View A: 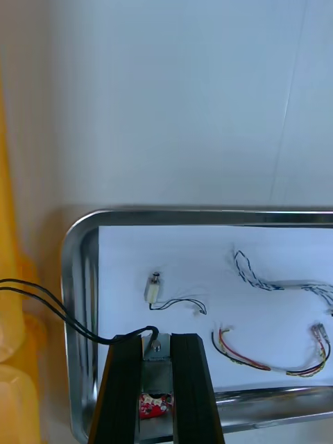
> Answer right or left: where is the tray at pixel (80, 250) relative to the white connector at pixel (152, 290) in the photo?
left
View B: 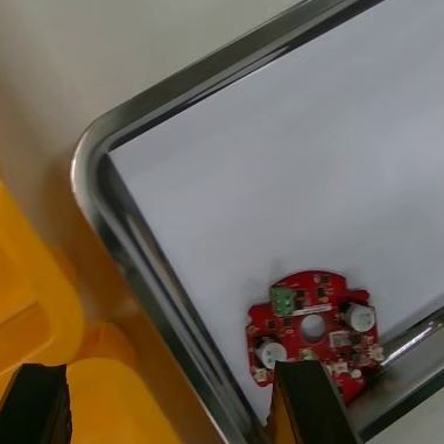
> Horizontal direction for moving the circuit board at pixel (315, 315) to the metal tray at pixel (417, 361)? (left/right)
right
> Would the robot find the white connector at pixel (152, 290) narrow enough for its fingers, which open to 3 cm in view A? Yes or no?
yes
